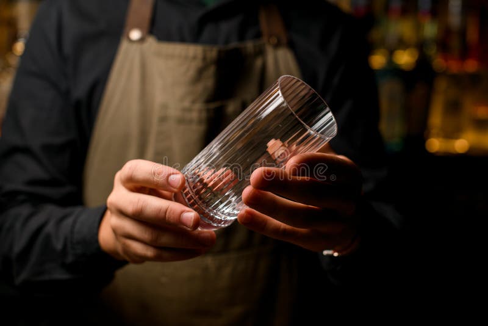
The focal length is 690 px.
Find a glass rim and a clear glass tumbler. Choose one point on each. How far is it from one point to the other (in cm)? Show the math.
Glass rim: at (297, 116), depth: about 54.1 cm
Clear glass tumbler: at (255, 148), depth: about 55.2 cm
Offset in the image plane: about 4.1 cm
Depth offset = 55.2 - 54.1 = 1.1 cm
Straight-line distance = sqrt(offset in the image plane^2 + depth offset^2) = sqrt(4.1^2 + 1.1^2) = 4.2 cm
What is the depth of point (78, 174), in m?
0.825
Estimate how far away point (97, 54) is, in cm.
81.2
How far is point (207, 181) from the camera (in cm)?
57.5
